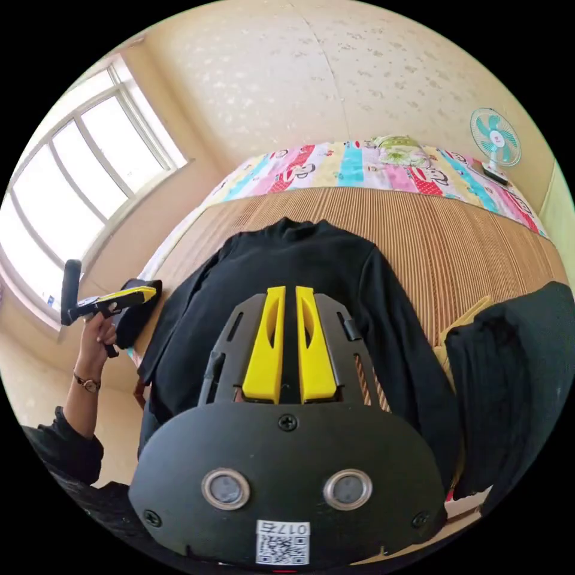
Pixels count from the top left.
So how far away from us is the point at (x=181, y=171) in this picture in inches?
39.4
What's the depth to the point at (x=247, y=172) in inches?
36.7
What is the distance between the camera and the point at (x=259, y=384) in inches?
2.4
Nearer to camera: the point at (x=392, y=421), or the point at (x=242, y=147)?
point at (x=392, y=421)
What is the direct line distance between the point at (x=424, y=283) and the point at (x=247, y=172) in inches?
46.0
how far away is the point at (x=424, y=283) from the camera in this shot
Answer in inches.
10.8
